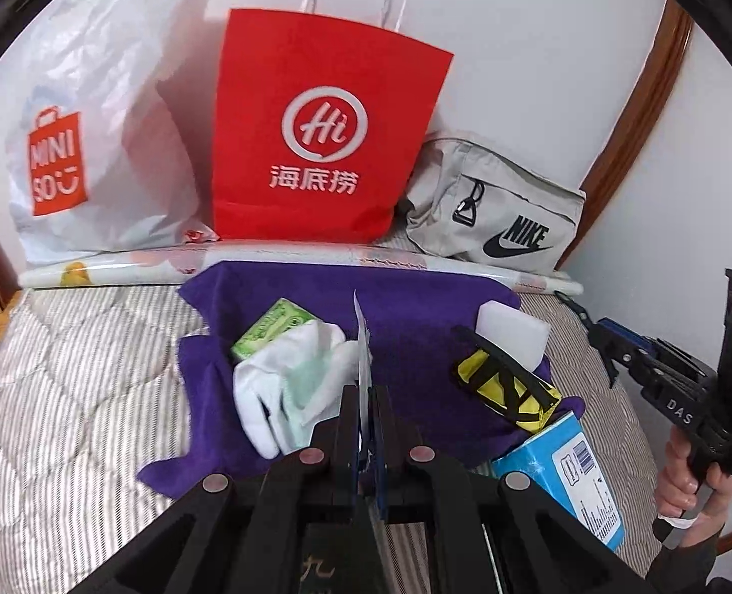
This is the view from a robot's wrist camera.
Operator: camera to the cloth near [408, 329] distance pls
[mm] Use a full sentence.
Robot: The range from the camera to the cloth near [408, 329] is 321 millimetres.
Operator: camera to the red paper bag near [317, 134] distance pls
[mm] Use a full sentence.
Robot: The range from the camera to the red paper bag near [317, 134] is 281 millimetres.
Operator: camera to the surface at [382, 532] distance pls
[mm] Use a full sentence.
Robot: The range from the camera to the surface at [382, 532] is 179 millimetres.
Operator: camera to the rolled sheet near [317, 257] distance pls
[mm] Use a full sentence.
Robot: The range from the camera to the rolled sheet near [317, 257] is 312 millimetres.
Operator: camera to the white sponge block near [513, 331] distance pls
[mm] Use a full sentence.
Robot: The range from the camera to the white sponge block near [513, 331] is 294 millimetres.
Operator: camera to the blue box near [574, 474] distance pls
[mm] Use a full sentence.
Robot: The range from the camera to the blue box near [574, 474] is 184 millimetres.
